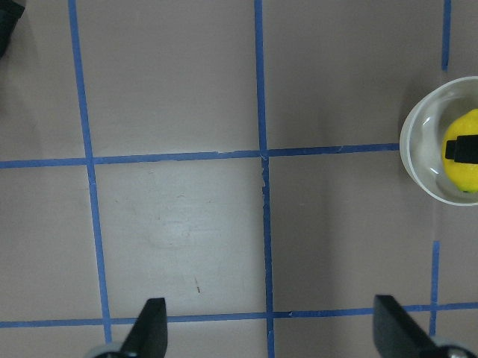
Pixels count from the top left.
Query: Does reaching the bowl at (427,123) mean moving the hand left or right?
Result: right
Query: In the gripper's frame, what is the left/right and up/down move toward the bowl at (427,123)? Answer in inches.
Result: 9.3 right, 3.9 up
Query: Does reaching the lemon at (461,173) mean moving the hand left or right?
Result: right
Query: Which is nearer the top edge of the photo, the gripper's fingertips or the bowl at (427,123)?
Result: the bowl at (427,123)
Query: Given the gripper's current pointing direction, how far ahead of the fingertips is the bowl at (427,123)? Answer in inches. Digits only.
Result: 12.7
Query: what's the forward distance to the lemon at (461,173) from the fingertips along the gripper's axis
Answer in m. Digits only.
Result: 0.265
